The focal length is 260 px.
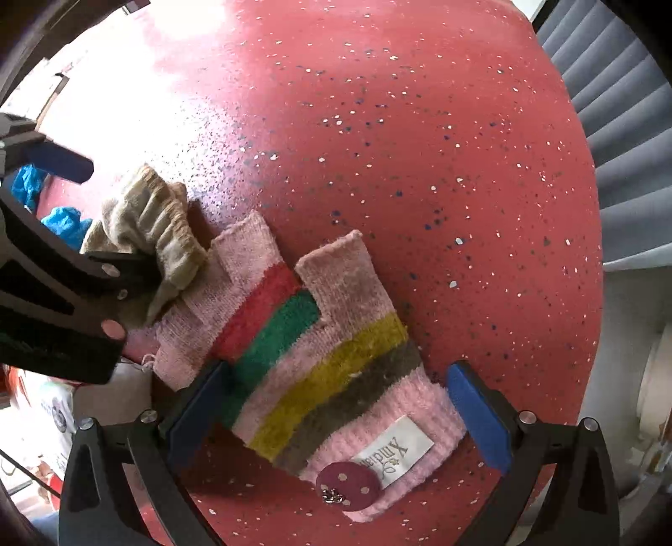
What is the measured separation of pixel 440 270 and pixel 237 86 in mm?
175

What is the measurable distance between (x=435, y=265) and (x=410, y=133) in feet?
0.25

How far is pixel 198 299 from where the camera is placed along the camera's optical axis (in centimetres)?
11.9

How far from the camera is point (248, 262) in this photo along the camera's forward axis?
0.393 ft

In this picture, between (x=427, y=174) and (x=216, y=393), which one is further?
(x=427, y=174)

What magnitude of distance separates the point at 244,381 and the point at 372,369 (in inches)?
2.49

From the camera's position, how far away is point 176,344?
11.8 cm

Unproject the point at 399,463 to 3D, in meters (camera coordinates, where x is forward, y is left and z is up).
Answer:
(0.109, -0.032, -0.091)

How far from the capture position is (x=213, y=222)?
0.12m

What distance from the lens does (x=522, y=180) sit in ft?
0.39

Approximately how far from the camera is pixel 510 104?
4.73 inches

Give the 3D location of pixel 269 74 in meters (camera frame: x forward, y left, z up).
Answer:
(0.126, 0.046, 0.144)

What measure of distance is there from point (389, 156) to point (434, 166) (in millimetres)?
25

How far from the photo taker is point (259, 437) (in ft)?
0.38

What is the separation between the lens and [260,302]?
11.8 cm

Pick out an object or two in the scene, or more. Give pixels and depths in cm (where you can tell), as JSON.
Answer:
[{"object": "grey ribbed cushion", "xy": [621, 146]}, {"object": "sock", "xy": [159, 235], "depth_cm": 10.8}, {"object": "striped pink fingerless glove", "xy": [328, 361], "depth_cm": 11.6}, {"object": "table", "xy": [420, 146], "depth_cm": 12.1}]
